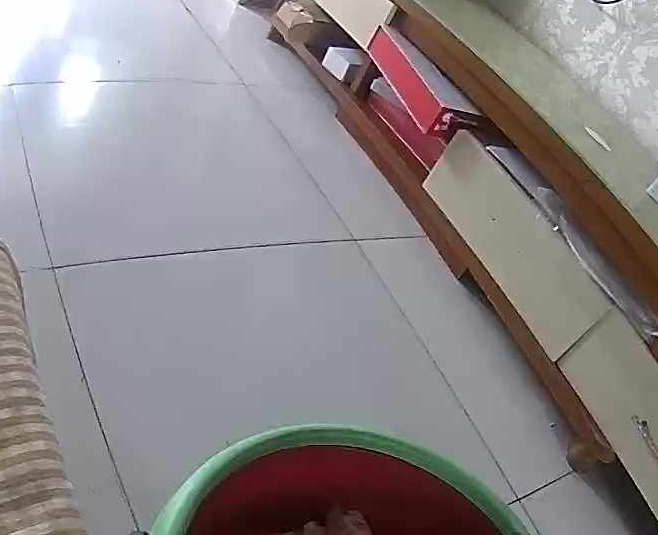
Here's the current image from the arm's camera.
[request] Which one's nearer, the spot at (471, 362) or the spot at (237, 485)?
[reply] spot at (237, 485)
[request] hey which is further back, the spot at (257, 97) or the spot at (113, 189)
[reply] spot at (257, 97)
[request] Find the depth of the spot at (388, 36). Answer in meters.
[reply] 1.357
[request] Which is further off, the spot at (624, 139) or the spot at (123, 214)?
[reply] spot at (624, 139)
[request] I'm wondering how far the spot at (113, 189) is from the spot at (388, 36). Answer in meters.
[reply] 0.707
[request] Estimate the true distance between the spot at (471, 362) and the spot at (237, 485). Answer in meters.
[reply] 0.864
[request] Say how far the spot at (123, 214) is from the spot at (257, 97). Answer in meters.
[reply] 0.621
